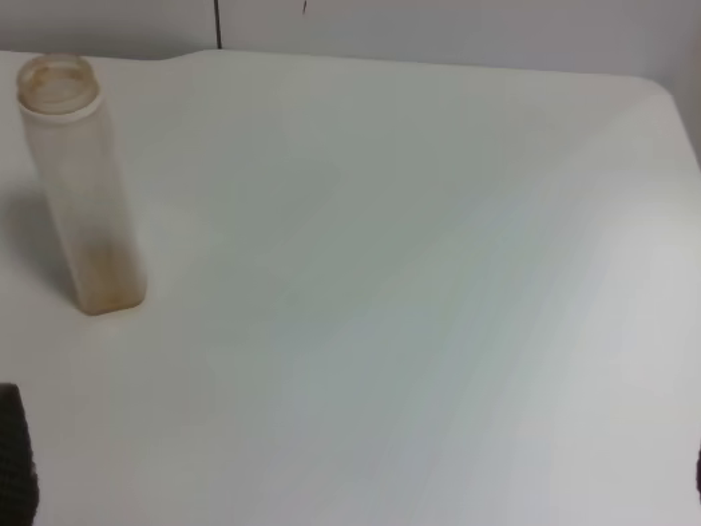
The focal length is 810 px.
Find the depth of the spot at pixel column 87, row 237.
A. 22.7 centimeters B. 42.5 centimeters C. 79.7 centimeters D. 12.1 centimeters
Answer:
B
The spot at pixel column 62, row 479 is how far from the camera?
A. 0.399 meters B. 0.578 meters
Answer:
A
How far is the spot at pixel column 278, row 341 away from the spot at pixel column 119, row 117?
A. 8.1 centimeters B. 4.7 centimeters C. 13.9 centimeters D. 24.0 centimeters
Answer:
D
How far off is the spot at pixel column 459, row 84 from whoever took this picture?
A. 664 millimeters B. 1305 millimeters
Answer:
A
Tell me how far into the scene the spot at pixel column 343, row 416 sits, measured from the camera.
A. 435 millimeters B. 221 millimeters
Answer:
A
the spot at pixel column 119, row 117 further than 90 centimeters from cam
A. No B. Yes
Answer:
A
